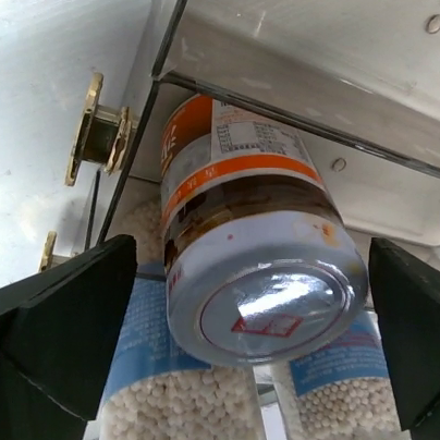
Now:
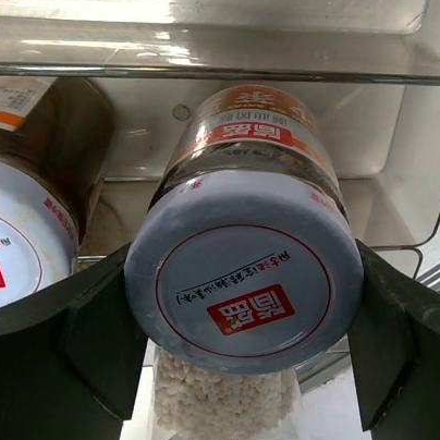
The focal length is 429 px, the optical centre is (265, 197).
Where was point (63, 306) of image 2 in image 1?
on the gripper
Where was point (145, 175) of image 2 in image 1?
hidden
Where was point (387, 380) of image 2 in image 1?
on the gripper
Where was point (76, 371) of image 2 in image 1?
on the gripper
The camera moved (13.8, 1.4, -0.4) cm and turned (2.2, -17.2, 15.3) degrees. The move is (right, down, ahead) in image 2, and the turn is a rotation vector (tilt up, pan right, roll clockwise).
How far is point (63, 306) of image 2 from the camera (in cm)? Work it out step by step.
Same point in image 1: it moves with the camera, so can't triangulate
Depth ≈ 8.5 cm
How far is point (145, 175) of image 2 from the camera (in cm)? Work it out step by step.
Same point in image 1: hidden, so can't triangulate
Depth ≈ 22.6 cm
